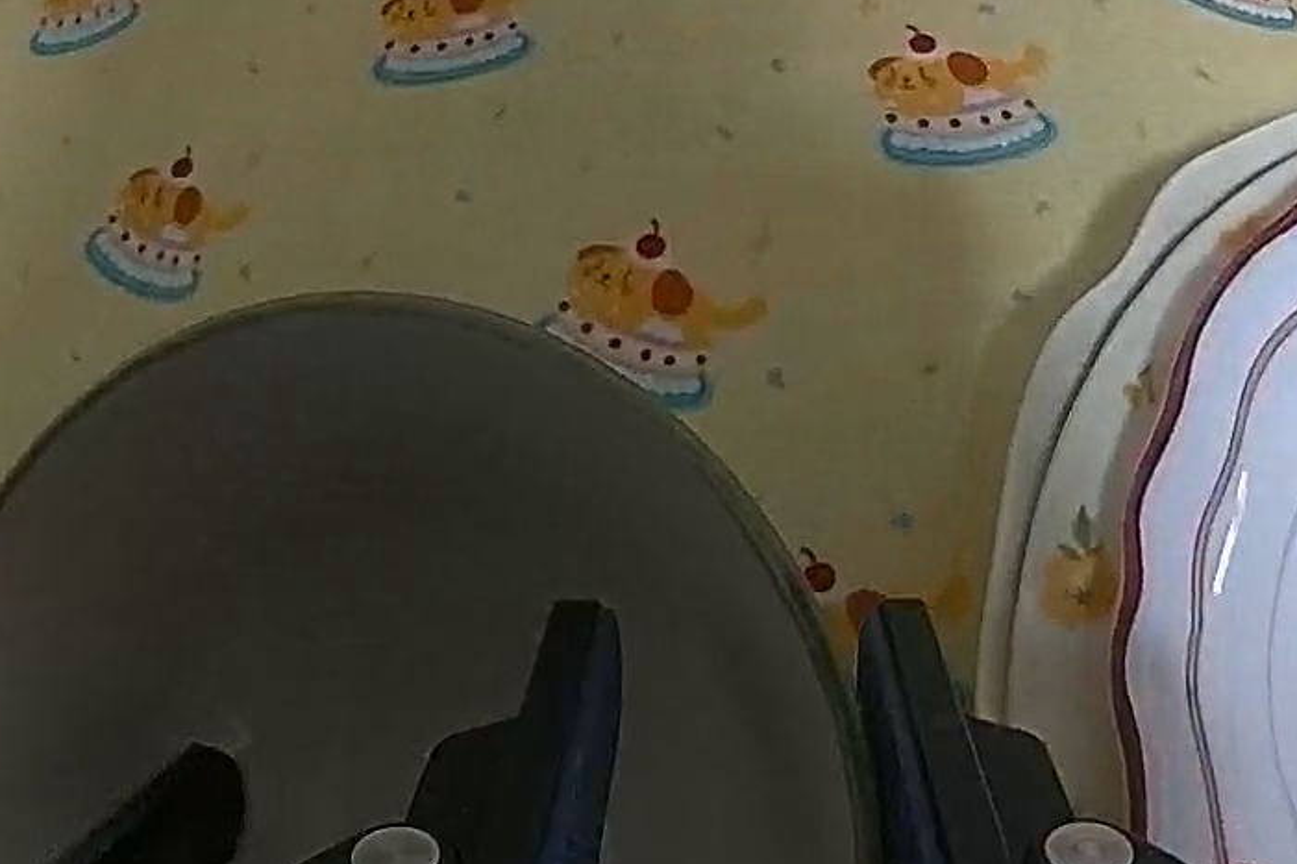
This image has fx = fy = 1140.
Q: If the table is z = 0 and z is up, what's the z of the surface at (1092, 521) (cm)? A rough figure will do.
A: 4
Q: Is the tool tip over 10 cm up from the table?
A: no
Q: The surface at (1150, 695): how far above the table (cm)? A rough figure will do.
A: 5
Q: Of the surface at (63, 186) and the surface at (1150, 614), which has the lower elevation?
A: surface at (63, 186)
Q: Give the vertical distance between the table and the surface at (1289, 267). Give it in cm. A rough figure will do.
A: 5
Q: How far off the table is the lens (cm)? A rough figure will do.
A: 20
